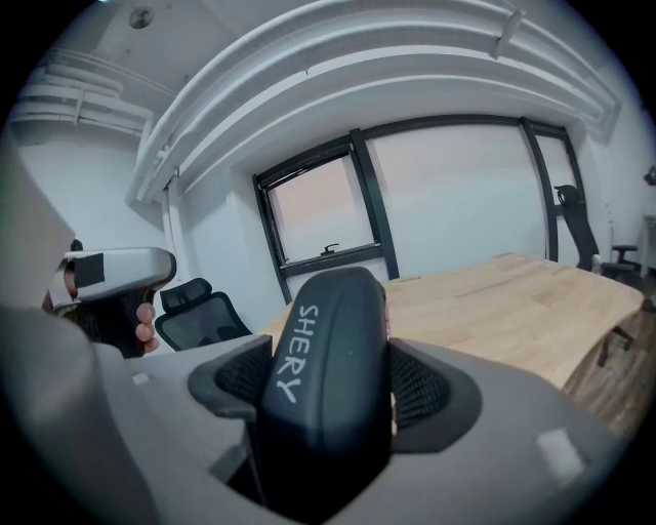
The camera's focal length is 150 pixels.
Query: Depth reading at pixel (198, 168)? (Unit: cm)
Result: Along the camera's viewing axis, pixel (198, 168) is 101.9 centimeters out.
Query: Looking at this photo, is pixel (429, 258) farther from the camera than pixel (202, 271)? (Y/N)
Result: N
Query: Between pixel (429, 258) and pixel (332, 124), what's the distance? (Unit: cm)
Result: Pixel (332, 124) lies at a distance from pixel (429, 258) of about 116.9 centimeters.
